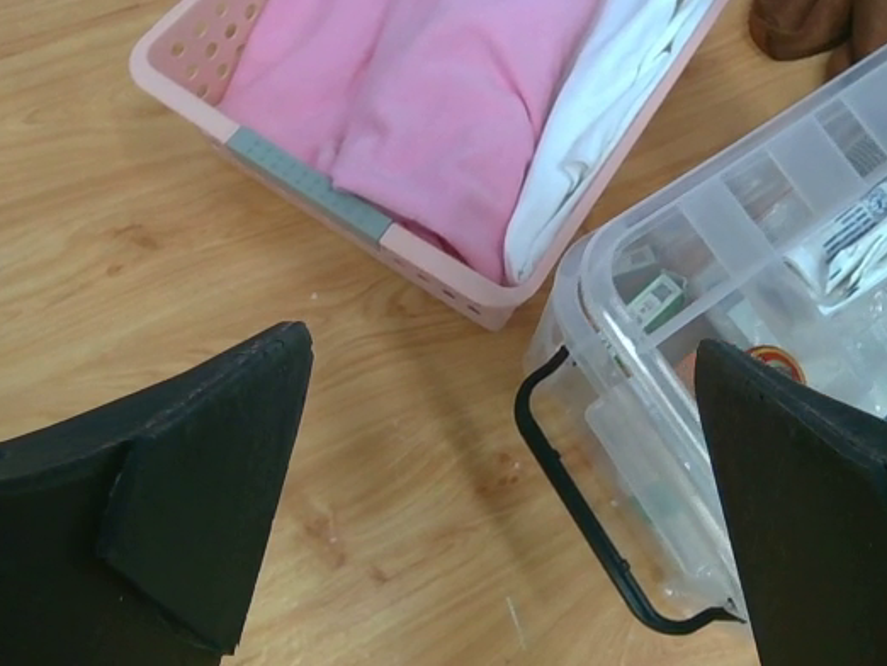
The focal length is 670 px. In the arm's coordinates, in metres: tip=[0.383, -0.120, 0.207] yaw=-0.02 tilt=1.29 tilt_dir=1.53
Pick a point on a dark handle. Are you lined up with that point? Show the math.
Dark handle: pixel (604, 547)
Where the gripper would land if lowered vertically: (472, 458)
Error right in the image: about 0.051 m
Error up in the image: about -0.040 m
Image right, in the arm's axes = (cos(yaw), sin(yaw)) = (cos(-0.02), sin(-0.02)) = (1.000, -0.020)
Image up, in the arm's axes = (-sin(yaw), cos(yaw)) = (0.020, 1.000)
Move = error right * image right + error up * image up = 0.051 * (1.000, -0.020) + (-0.040) * (0.020, 1.000) = (0.050, -0.041) m
Goal = tip + move = (0.383, -0.120) + (0.050, -0.041) = (0.433, -0.161) m
Length of the move = sqrt(0.050^2 + (-0.041)^2) = 0.065 m
Lined up (within 0.02 m)? 0.065 >= 0.02, so no
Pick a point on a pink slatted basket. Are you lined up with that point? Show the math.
Pink slatted basket: pixel (184, 62)
Where the gripper would land if lowered vertically: (472, 458)
Error right in the image: about -0.147 m
Error up in the image: about 0.169 m
Image right, in the arm's axes = (cos(yaw), sin(yaw)) = (cos(-0.02), sin(-0.02)) = (1.000, -0.020)
Image up, in the arm's axes = (-sin(yaw), cos(yaw)) = (0.020, 1.000)
Move = error right * image right + error up * image up = -0.147 * (1.000, -0.020) + 0.169 * (0.020, 1.000) = (-0.144, 0.172) m
Goal = tip + move = (0.383, -0.120) + (-0.144, 0.172) = (0.239, 0.052) m
Length of the move = sqrt((-0.144)^2 + 0.172^2) = 0.224 m
Lined up (within 0.02 m)? 0.224 >= 0.02, so no
